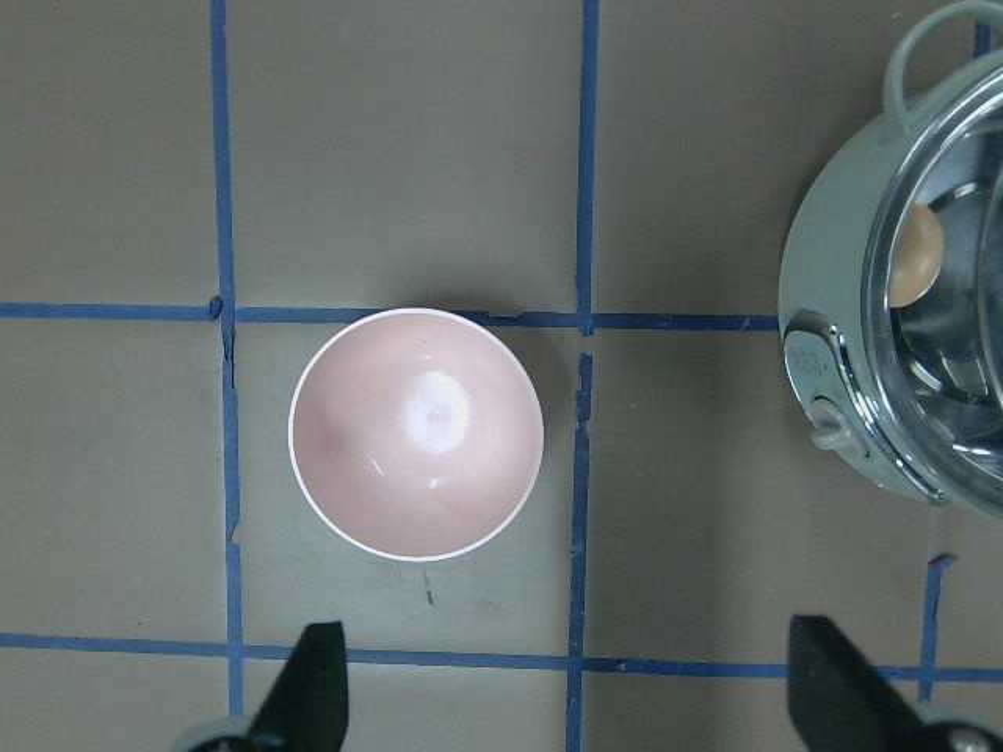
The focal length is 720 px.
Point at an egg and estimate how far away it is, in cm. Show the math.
Pixel: (917, 259)
Edges: (898, 307), (935, 214)
Apparent span = √((935 - 898)² + (307 - 214)²) = 100 px
Real span ≈ 5.5 cm
Depth = focal length · real span / apparent span = 720 · 5.5 / 100 = 39.6 cm
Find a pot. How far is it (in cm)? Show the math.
Pixel: (894, 375)
Edges: (890, 57), (890, 489)
Apparent span = 489 - 57 = 432 px
Real span ≈ 22.3 cm
Depth = focal length · real span / apparent span = 720 · 22.3 / 432 = 37.2 cm
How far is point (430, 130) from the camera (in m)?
0.469
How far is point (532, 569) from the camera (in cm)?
49.7
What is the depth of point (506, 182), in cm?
47.0
